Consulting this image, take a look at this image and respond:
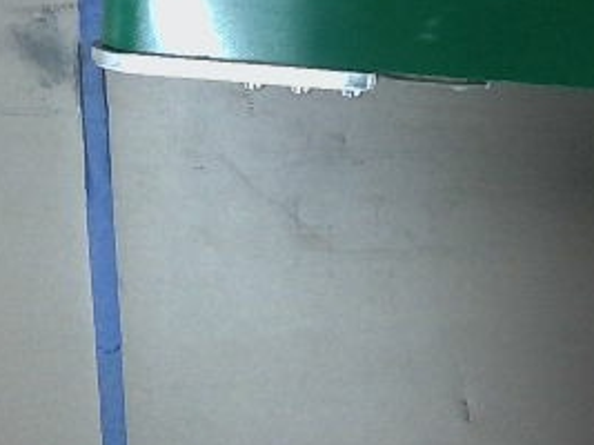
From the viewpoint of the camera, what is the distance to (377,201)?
37.9 cm

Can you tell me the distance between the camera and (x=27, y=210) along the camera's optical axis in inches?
15.39

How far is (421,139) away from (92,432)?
0.179 metres

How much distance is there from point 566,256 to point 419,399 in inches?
3.17

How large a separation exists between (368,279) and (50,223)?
122mm

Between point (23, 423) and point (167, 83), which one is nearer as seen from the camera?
point (167, 83)

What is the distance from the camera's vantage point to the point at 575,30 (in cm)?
27.7

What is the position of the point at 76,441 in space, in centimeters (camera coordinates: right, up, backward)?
(-8.8, -8.7, -42.6)

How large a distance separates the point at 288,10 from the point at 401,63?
0.035 m

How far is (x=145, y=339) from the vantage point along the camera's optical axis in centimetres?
40.7

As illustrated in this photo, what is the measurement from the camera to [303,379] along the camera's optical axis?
408mm

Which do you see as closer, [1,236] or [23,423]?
[1,236]

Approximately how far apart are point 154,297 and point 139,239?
24 millimetres

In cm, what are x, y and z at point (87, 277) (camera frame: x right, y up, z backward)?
(-8.0, -2.0, -39.9)

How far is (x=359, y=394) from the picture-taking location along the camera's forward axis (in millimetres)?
409

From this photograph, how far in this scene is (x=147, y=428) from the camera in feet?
1.383

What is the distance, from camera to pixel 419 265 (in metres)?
0.387

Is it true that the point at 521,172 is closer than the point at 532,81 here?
No

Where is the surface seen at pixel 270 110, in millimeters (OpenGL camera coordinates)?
(-10, 40, -369)

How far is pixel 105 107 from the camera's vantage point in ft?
1.226

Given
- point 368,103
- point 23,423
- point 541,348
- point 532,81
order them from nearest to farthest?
point 532,81 < point 368,103 < point 541,348 < point 23,423

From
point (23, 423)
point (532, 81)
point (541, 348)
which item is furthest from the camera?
point (23, 423)

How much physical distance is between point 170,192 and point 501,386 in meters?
0.147
